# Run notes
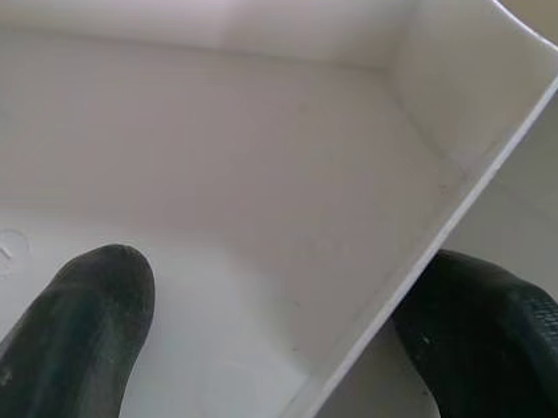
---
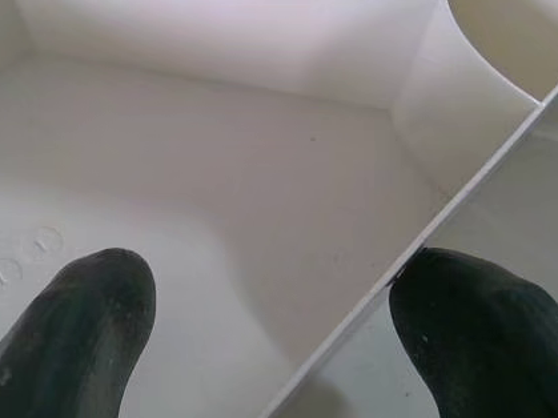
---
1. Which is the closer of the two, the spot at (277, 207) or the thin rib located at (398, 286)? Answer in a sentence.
Of the spot at (277, 207) and the thin rib located at (398, 286), the one in front from the camera's view is the thin rib located at (398, 286).
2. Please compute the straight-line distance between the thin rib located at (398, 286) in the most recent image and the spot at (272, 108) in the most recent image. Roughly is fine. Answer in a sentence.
The vector from the thin rib located at (398, 286) in the most recent image to the spot at (272, 108) in the most recent image has a length of 9 cm.
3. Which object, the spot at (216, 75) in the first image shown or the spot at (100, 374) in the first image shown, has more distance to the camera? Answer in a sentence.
Comparing the spot at (100, 374) in the first image shown and the spot at (216, 75) in the first image shown, the more distant object is the spot at (216, 75) in the first image shown.
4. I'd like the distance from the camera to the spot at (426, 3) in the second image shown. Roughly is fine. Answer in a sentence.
Looking through the camera, the spot at (426, 3) in the second image shown is about 14 cm away.
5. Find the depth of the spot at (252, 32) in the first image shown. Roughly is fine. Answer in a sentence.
Along the camera's viewing axis, the spot at (252, 32) in the first image shown is 15 cm out.
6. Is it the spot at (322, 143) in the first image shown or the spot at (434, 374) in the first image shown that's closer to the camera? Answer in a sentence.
Between the spot at (322, 143) in the first image shown and the spot at (434, 374) in the first image shown, the one more in the foreground is the spot at (434, 374) in the first image shown.
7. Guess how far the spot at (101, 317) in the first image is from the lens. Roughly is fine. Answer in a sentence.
The z-distance from the camera to the spot at (101, 317) in the first image is 7 cm.
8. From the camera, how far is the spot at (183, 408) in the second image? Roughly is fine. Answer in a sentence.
The picture puts the spot at (183, 408) in the second image at a depth of 10 cm.
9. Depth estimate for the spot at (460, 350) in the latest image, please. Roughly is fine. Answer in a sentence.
Relative to the camera, the spot at (460, 350) in the latest image sits at a depth of 8 cm.
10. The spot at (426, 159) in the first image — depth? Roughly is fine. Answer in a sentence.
The camera's distance to the spot at (426, 159) in the first image comes out to 12 cm.
